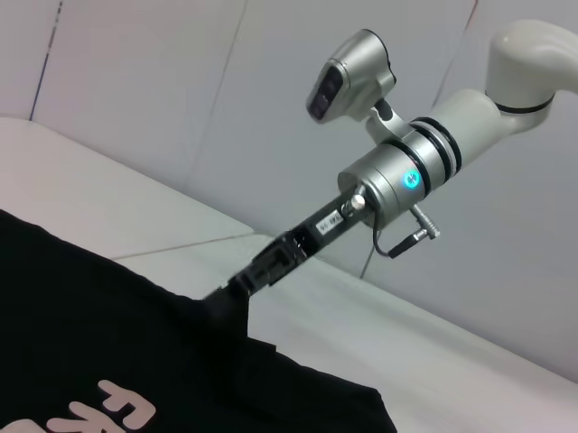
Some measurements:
nearer to lens (the pale wall seen at x=181, y=89 / the spot at x=132, y=400): The spot at x=132, y=400.
proximity winner the spot at x=50, y=419 vs the spot at x=298, y=141: The spot at x=50, y=419.
lens-to-spot at x=336, y=15 distance: 32.9 inches.
the spot at x=508, y=118 depth value: 19.4 inches.
